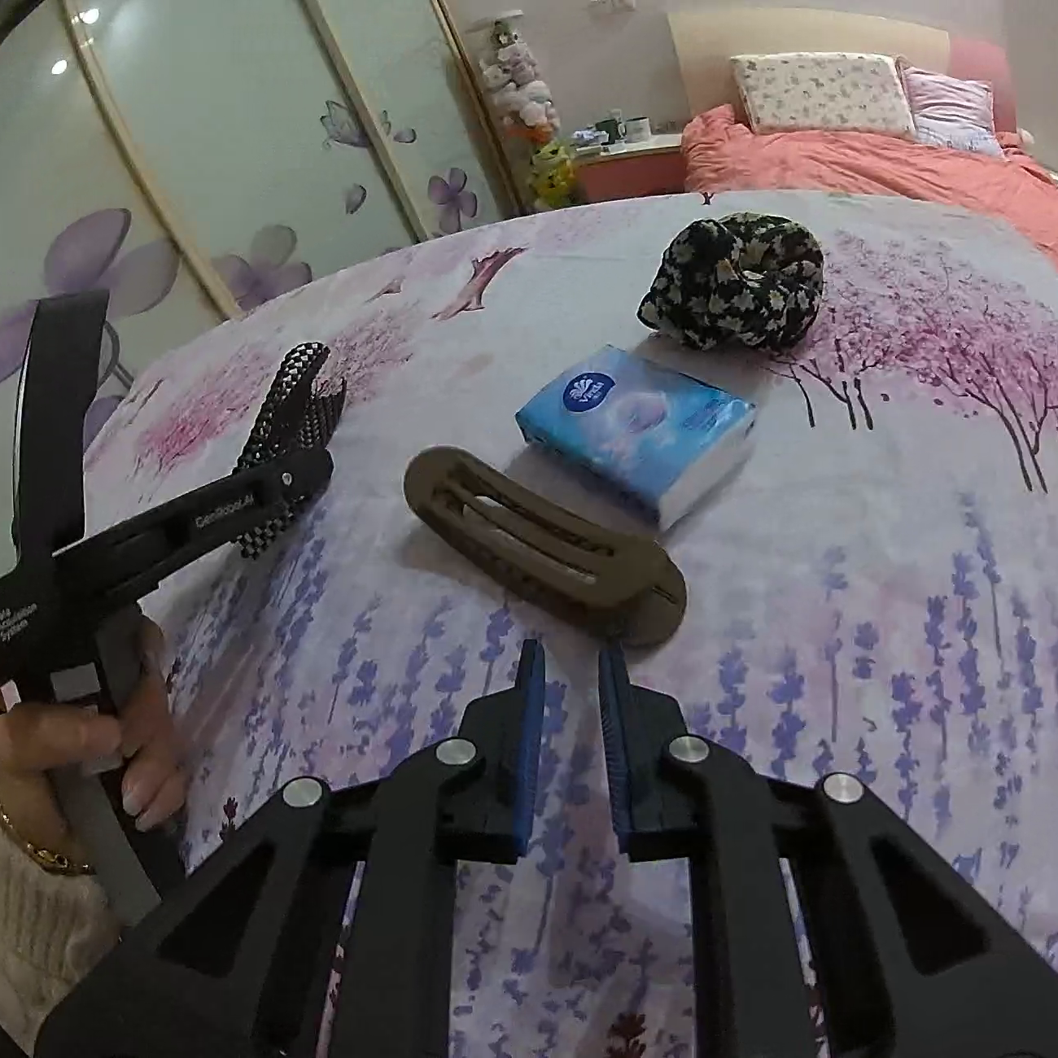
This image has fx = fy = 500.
> Sweeping across the picture rightward, which of the brown hair clip or the black floral scrunchie gets touched first?
The brown hair clip
> To spot the black floral scrunchie near the end of an edge-to-edge sweep of the photo, should the sweep begin at the right or left edge?
Left
